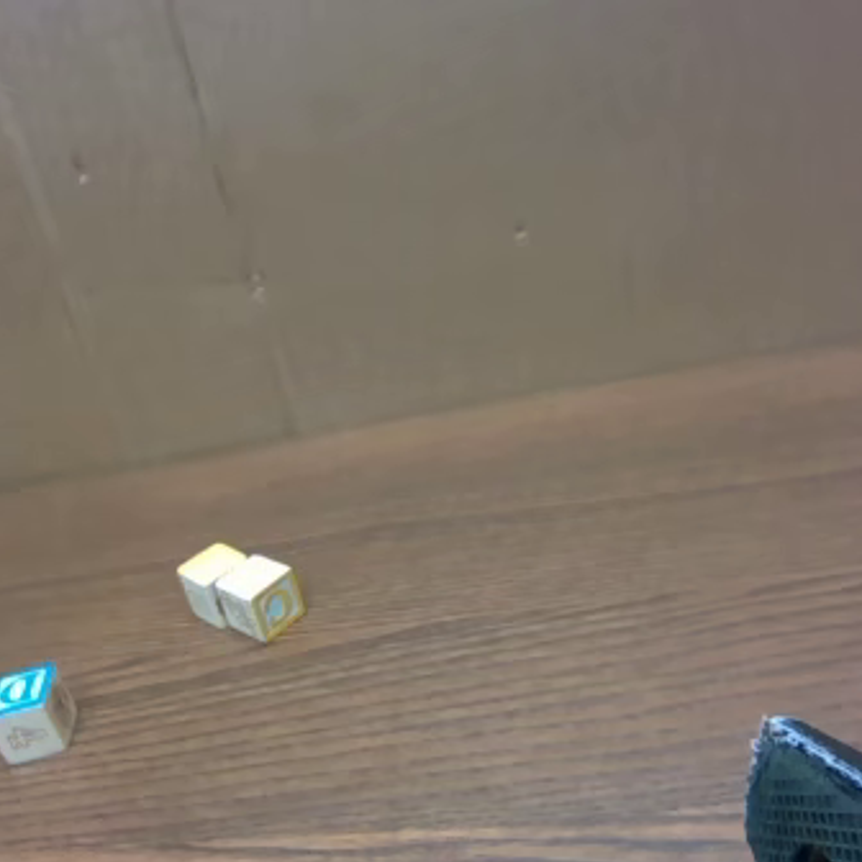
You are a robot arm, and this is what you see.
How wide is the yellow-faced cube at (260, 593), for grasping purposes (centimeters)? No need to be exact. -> 4 cm
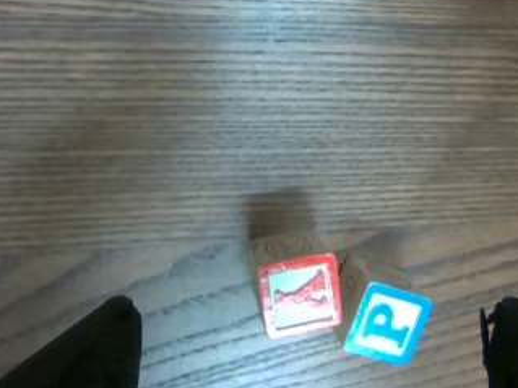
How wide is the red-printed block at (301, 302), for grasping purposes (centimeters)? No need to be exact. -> 3 cm
